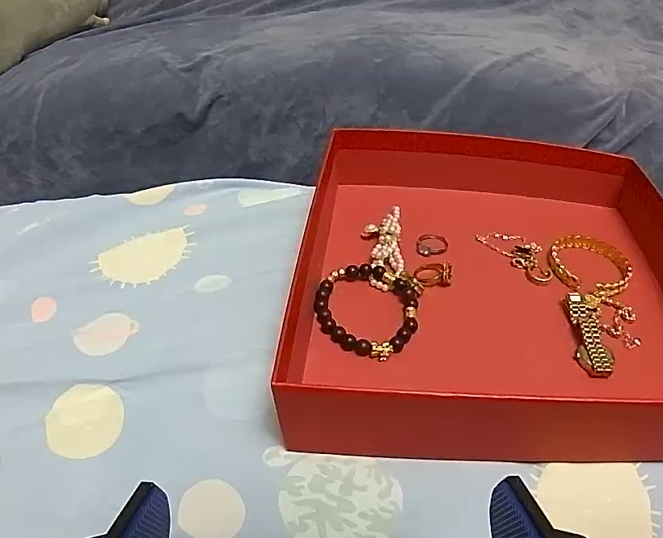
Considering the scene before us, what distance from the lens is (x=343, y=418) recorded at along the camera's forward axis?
191 mm

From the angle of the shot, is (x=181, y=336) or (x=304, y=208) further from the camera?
(x=304, y=208)

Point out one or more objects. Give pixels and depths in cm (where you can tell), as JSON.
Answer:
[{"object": "red open box", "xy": [524, 435], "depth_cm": 18.8}, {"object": "dark bead bracelet", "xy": [366, 314]}, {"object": "gold watch", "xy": [590, 334], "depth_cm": 25.1}, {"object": "blue throw", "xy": [370, 19], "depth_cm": 85.6}, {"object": "pearl strand", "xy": [388, 237]}, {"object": "gold chain bracelet", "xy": [593, 266]}]

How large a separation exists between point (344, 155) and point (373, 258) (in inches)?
4.04

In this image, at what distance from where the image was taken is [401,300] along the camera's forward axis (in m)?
0.287

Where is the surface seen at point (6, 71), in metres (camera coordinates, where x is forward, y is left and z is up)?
(0.841, 0.673, 0.453)

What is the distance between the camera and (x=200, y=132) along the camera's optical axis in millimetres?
787

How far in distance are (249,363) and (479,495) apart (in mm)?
132

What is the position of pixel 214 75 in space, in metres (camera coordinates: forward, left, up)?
(0.758, 0.185, 0.320)

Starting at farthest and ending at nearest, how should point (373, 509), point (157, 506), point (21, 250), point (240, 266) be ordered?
point (21, 250), point (240, 266), point (373, 509), point (157, 506)

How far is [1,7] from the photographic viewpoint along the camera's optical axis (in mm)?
820

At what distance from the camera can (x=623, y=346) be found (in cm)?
25.5

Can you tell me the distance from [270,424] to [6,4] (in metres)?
1.146

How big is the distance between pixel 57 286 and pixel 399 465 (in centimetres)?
25.0

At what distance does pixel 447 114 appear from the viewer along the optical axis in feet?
2.429

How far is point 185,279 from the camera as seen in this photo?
306mm

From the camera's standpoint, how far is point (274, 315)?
279mm

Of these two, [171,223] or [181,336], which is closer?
[181,336]
